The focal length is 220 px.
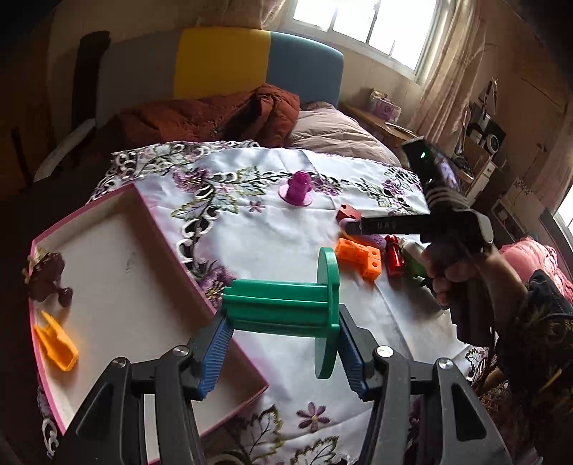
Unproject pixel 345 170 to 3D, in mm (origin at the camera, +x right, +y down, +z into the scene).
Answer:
(143, -180, 458)

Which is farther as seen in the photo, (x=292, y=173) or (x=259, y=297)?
(x=292, y=173)

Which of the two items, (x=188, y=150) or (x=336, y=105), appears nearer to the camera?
(x=188, y=150)

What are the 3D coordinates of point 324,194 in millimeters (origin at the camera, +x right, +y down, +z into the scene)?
(75, -97, 370)

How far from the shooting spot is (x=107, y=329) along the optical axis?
15.1 cm

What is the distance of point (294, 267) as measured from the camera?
0.825 ft

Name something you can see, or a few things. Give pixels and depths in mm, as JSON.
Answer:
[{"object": "green spool", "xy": [286, 300], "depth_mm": 107}, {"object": "pillow", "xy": [336, 132], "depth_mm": 615}, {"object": "brown jacket", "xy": [214, 118], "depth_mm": 562}, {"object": "pink-rimmed white tray", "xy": [119, 292], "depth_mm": 179}]

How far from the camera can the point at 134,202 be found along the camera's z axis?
0.250m

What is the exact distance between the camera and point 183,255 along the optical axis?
235 millimetres

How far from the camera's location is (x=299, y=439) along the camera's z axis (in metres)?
0.130

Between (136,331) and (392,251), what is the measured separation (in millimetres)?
323

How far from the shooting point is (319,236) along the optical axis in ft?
0.974

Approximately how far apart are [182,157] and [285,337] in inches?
14.02

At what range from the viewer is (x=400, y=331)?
220 mm

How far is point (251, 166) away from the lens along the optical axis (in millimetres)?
376

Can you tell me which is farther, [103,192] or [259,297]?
[103,192]

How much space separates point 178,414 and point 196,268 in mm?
194

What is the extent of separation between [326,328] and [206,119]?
2.273 feet
